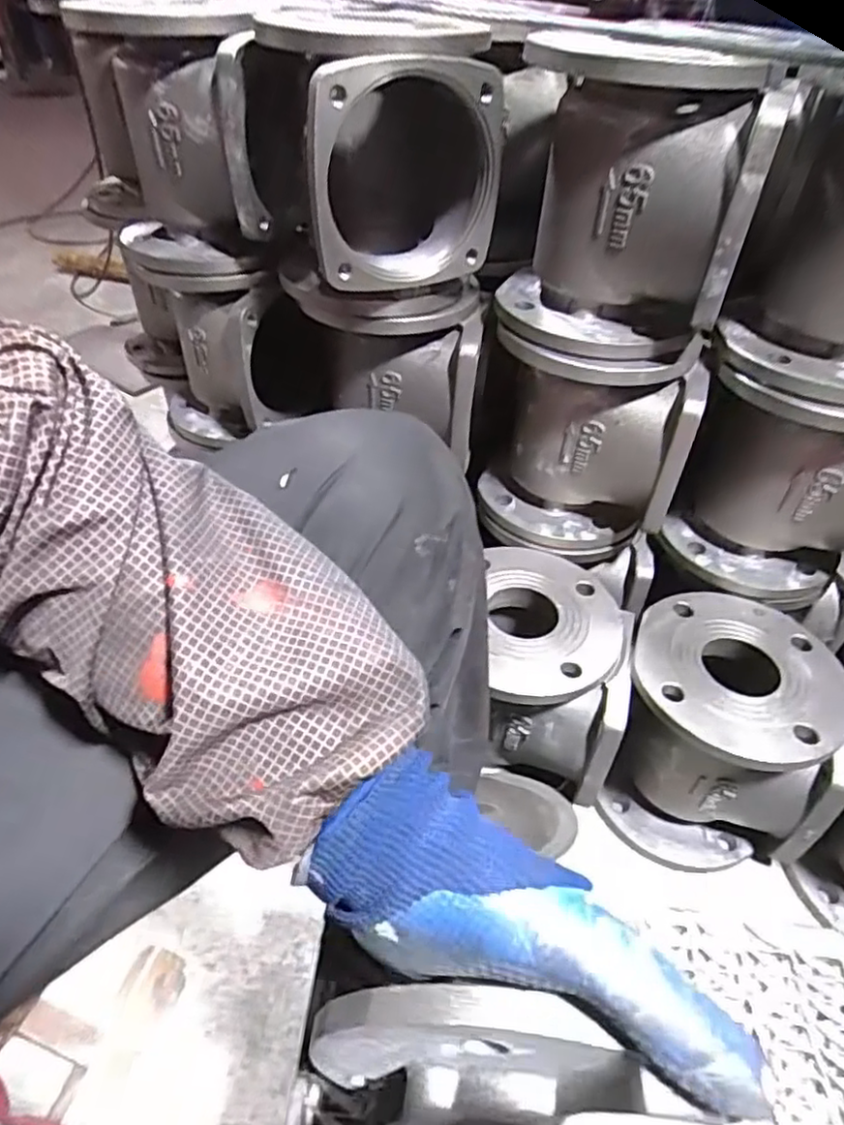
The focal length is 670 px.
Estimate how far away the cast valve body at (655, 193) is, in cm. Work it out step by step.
Edges: (655, 43), (655, 360)
True span ≈ 24.1 cm
Span in the image = 360 − 43 = 317 px
Distance from the camera = focal length × true span / span in the image = 670 × 24.1 / 317 = 50.9 cm
